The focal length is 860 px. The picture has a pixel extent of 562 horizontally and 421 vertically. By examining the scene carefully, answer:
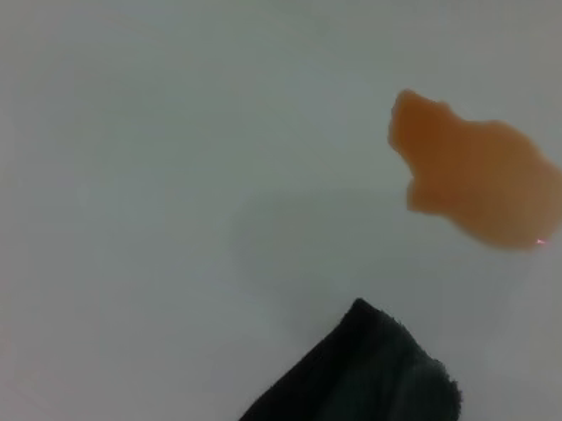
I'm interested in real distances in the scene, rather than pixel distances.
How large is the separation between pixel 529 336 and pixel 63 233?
16.1 cm

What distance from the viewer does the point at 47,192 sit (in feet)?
1.04

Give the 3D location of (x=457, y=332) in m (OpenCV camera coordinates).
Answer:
(0.057, 0.039, 0.287)

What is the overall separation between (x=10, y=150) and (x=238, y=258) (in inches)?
3.98

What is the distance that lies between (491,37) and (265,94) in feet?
0.35

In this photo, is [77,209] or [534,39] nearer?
[77,209]

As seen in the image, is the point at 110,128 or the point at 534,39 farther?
the point at 534,39

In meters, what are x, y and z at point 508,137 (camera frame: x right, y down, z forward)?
(0.089, -0.029, 0.344)

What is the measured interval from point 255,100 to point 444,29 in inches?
3.77

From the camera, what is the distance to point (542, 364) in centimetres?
28.1

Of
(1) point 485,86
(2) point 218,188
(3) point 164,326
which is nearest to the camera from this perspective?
(3) point 164,326

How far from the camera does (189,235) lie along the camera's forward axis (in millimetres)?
307

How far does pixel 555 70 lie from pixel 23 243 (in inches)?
8.95

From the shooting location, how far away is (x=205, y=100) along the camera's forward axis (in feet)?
1.15

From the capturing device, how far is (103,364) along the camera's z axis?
0.27 m

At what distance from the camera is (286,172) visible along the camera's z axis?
32.7 cm

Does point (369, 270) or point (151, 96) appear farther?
point (151, 96)

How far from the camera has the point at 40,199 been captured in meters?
0.31

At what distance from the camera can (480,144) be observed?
1.117ft

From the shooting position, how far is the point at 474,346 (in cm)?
28.4

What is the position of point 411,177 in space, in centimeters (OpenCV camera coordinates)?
(4.9, -1.3, 32.8)

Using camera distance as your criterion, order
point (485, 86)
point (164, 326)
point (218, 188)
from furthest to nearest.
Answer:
point (485, 86), point (218, 188), point (164, 326)

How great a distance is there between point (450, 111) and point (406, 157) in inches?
1.26
